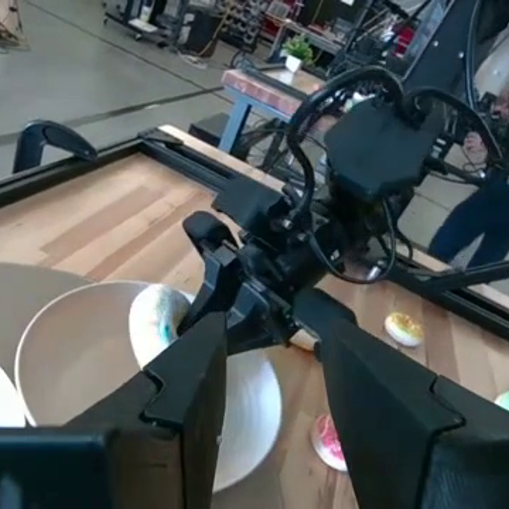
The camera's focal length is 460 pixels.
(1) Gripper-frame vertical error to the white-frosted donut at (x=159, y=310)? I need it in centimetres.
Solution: Down: 10.1 centimetres.
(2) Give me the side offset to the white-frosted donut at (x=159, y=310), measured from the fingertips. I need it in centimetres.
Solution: Left: 7.5 centimetres.
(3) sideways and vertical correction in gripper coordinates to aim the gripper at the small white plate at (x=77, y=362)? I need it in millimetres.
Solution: Left: 139 millimetres / down: 140 millimetres.
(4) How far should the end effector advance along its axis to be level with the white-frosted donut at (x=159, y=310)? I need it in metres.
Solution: About 0.220 metres.
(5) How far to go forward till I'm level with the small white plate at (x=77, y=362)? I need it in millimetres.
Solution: About 209 millimetres.
